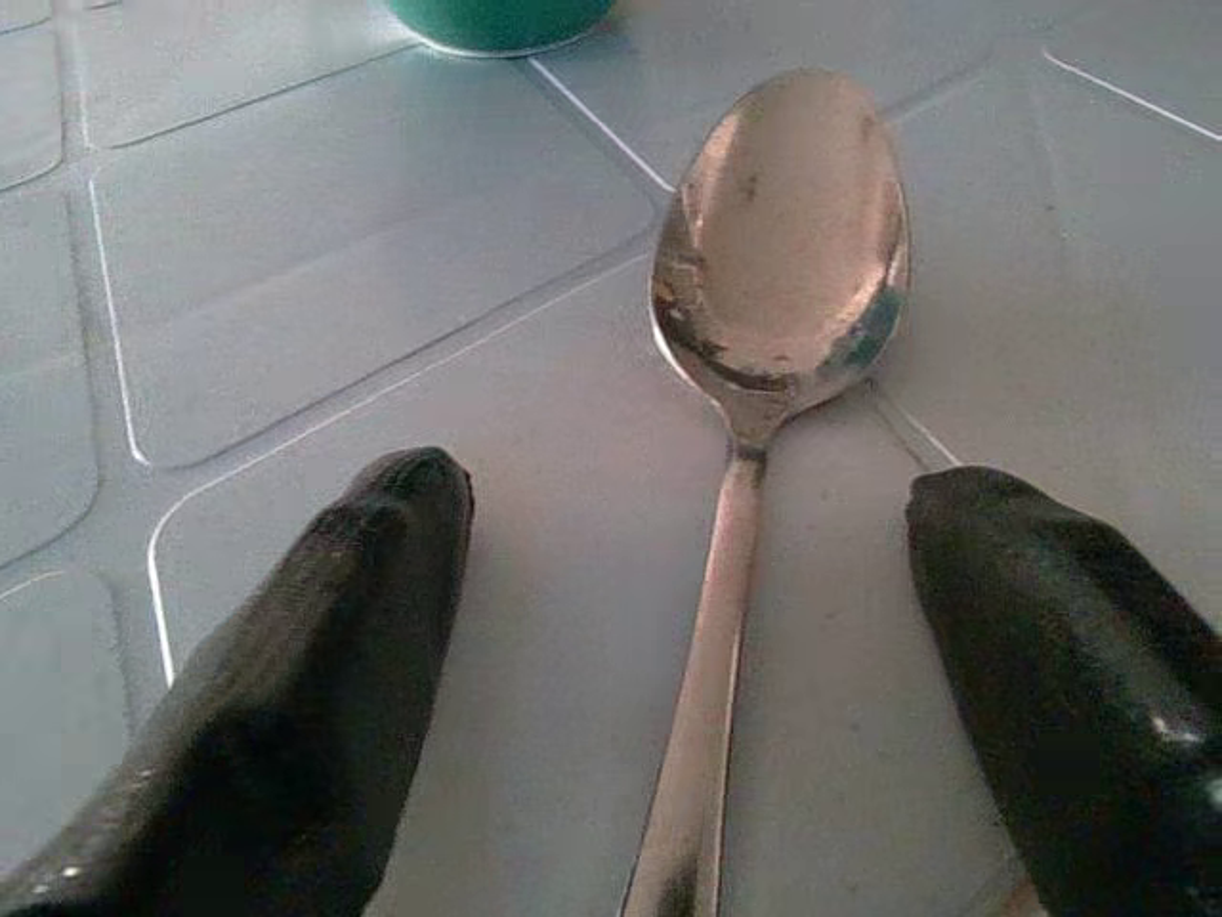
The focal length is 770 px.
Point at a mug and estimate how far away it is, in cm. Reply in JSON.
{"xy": [472, 37], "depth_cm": 18.1}
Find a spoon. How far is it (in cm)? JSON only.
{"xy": [778, 291], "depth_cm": 11.8}
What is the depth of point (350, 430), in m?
0.115
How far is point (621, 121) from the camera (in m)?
0.164
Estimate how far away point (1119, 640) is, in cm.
6.3
